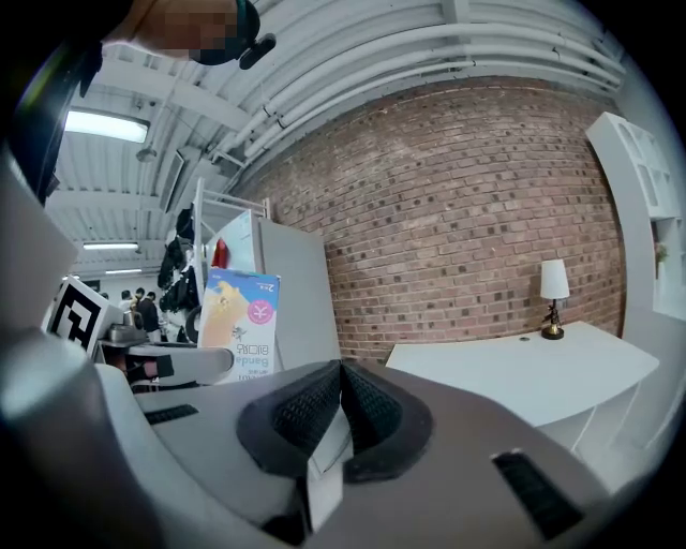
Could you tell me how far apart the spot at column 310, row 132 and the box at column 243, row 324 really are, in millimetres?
1674
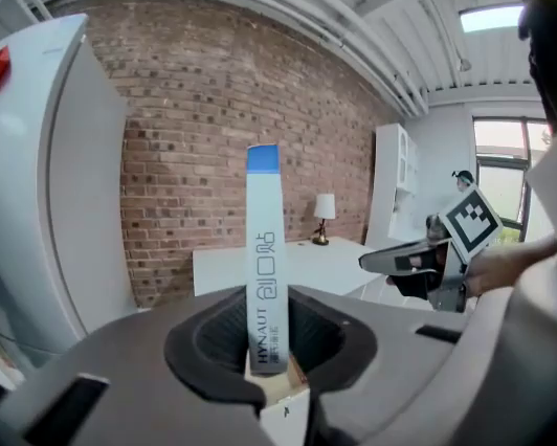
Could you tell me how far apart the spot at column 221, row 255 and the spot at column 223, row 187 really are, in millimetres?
396
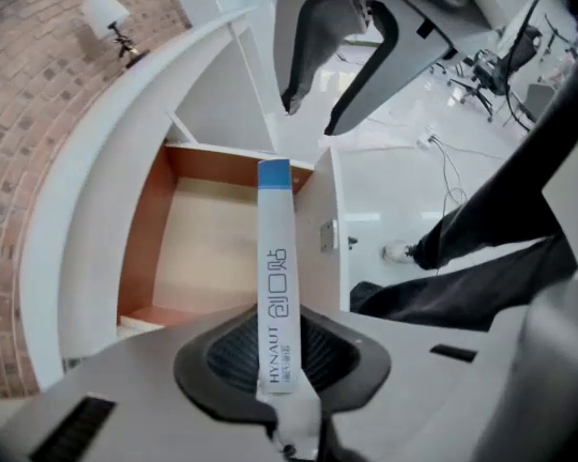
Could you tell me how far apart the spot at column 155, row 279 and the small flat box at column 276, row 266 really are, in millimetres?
292
